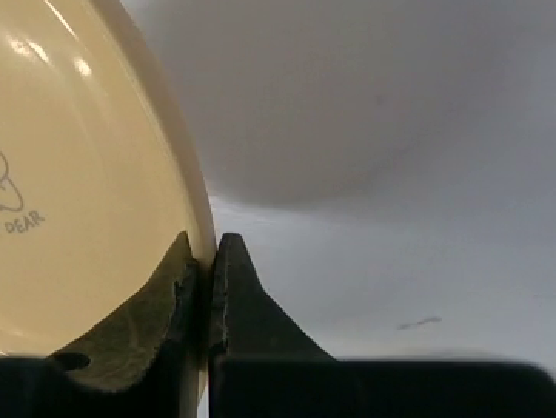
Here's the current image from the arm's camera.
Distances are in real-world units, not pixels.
From point (x=361, y=236), how far is point (x=281, y=323)? Answer: 19.9 cm.
Between point (x=253, y=341) and point (x=468, y=193), how far is it? Answer: 20.1 cm.
Give me the range from the camera to point (x=281, y=323). Answer: 9.0 cm.
